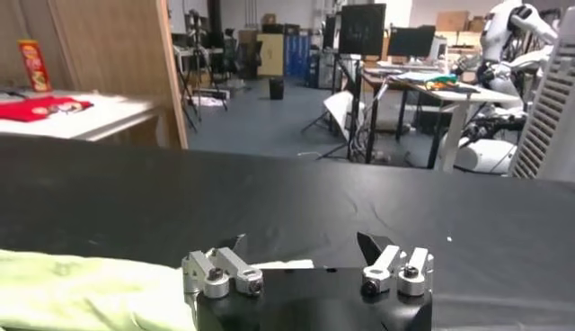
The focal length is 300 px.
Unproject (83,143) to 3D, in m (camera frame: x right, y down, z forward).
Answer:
(-0.496, -0.064, 0.705)

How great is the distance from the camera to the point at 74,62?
1.418 m

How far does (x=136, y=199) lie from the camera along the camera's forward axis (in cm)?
48.1

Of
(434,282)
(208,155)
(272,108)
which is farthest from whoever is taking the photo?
(272,108)

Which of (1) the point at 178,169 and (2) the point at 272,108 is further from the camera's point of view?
(2) the point at 272,108

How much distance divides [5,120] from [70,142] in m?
0.361

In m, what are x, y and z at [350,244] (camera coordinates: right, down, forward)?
(0.080, 0.096, 0.386)

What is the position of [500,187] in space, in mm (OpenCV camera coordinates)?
(382, 31, 530)

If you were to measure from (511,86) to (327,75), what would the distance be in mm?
4403

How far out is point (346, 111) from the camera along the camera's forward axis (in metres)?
3.363

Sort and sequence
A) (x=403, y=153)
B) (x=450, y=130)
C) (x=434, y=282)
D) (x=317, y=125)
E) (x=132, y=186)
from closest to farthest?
(x=434, y=282)
(x=132, y=186)
(x=450, y=130)
(x=403, y=153)
(x=317, y=125)

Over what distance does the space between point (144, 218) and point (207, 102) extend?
4.600 meters

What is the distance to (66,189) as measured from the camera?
0.504 meters

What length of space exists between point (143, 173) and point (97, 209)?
13.0 centimetres

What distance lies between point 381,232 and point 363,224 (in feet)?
0.092

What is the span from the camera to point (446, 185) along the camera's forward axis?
53.5 centimetres

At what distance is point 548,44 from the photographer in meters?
2.054

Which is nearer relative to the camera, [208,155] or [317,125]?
[208,155]

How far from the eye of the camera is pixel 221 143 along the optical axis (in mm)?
3116

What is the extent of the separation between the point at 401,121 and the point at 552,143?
7.979ft

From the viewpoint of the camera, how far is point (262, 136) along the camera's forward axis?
11.032 ft

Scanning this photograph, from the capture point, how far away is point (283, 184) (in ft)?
1.744

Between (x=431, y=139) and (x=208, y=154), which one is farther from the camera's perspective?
(x=431, y=139)
